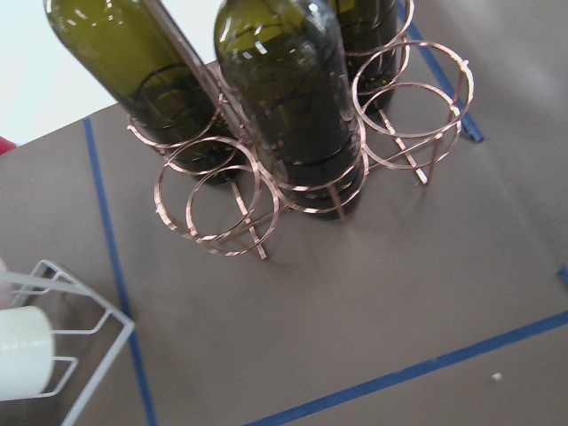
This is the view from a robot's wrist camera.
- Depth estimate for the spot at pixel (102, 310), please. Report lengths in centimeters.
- 43.2 cm
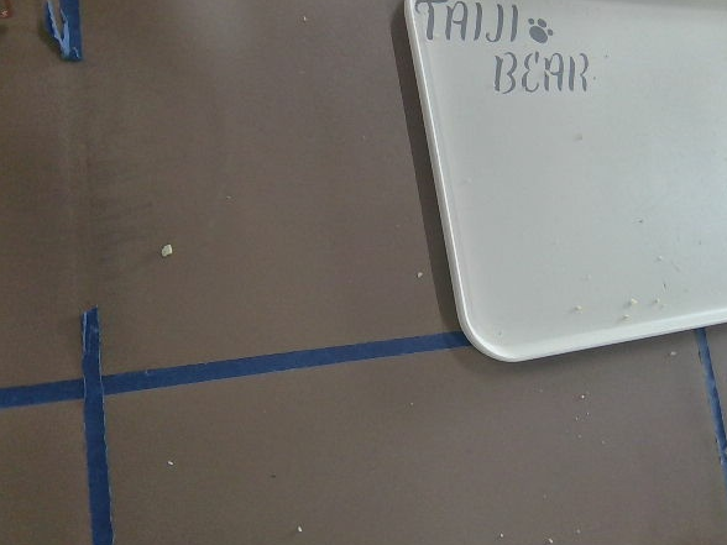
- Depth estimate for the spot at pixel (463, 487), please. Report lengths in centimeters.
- 33.6 cm
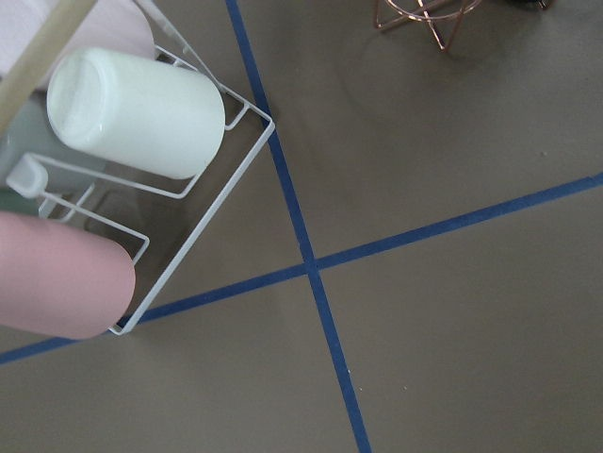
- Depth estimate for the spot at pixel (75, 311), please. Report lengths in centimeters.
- 27.8 cm
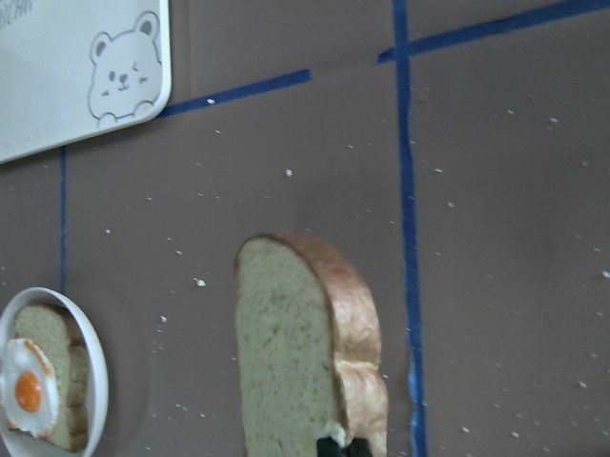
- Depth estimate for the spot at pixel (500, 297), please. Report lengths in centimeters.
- 26.9 cm
